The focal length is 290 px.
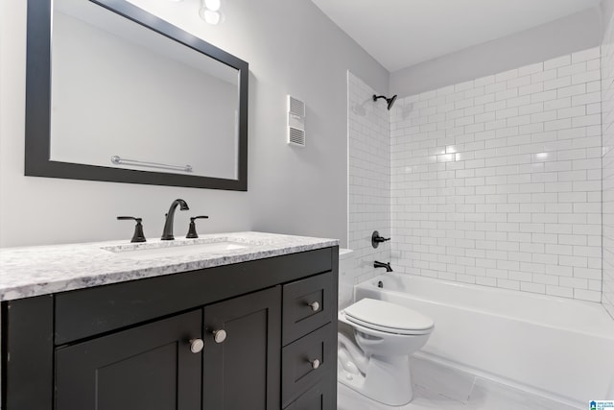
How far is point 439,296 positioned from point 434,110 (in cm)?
180

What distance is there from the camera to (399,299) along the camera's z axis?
2293 millimetres

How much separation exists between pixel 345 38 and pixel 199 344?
8.32ft

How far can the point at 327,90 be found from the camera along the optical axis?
7.29 ft

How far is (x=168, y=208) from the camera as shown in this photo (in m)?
1.28

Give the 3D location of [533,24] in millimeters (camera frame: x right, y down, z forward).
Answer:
(1850, -1471, 2338)

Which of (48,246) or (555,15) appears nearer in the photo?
(48,246)

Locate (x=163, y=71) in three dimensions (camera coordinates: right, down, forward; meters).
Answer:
(-0.65, -0.60, 1.29)

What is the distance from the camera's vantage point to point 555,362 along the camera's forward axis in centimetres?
170

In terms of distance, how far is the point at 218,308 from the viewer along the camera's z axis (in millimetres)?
777

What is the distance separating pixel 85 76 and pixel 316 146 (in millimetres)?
1369

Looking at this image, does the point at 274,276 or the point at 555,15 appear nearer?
the point at 274,276

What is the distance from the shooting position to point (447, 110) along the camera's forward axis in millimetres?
2777

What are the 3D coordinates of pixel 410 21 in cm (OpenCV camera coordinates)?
(82, -146, 229)

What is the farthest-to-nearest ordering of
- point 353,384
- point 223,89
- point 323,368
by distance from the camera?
point 353,384, point 223,89, point 323,368

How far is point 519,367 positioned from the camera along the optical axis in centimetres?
180

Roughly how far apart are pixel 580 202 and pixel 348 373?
2.14m

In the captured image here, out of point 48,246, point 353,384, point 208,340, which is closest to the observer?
point 208,340

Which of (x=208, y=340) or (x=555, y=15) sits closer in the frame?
(x=208, y=340)

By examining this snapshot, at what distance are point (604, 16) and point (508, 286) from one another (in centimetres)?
211

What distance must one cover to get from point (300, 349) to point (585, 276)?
2384 millimetres

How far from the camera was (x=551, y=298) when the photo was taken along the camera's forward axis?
2.23 metres

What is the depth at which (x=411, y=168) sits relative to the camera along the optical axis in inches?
118
